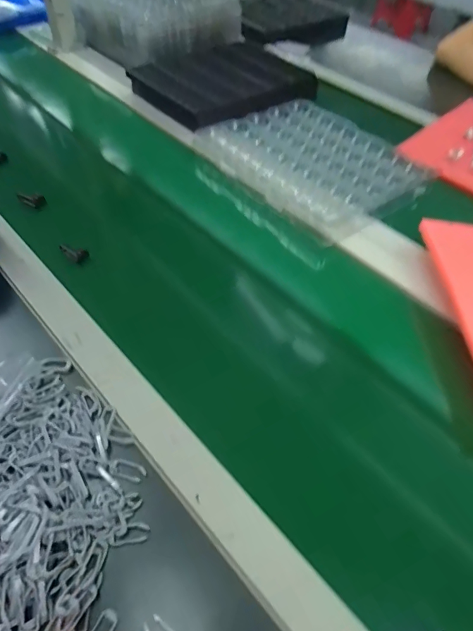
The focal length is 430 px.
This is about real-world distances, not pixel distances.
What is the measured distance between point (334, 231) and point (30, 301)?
37.6cm

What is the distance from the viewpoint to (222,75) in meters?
0.763

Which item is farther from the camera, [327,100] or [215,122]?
[327,100]

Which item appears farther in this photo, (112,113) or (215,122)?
(112,113)

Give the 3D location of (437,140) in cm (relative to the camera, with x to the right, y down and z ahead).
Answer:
(33.1, -28.9, 71.2)

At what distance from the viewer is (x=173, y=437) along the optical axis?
1.237ft

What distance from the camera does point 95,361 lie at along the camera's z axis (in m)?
0.430

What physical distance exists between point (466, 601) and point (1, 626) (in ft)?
2.707

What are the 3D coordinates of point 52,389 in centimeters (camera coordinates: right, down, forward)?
(-17.3, 6.9, 40.6)

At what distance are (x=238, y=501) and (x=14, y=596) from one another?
165 mm

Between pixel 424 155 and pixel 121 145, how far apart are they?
778mm

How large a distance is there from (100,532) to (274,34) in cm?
103.3

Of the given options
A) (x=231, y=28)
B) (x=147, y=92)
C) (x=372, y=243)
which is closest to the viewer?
(x=372, y=243)

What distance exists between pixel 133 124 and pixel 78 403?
2.793 ft

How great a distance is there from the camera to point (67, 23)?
0.832m

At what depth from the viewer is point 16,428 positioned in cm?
37.8

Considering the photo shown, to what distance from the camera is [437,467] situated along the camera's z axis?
895 millimetres

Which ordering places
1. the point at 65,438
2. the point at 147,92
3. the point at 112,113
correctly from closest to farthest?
1. the point at 65,438
2. the point at 147,92
3. the point at 112,113

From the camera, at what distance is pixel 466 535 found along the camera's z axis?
83.0 cm

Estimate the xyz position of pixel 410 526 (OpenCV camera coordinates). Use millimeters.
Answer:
(356, 431, 884)

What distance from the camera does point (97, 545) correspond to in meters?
0.328

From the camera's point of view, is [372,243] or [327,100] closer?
[372,243]

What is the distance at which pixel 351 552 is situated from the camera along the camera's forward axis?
36.03 inches
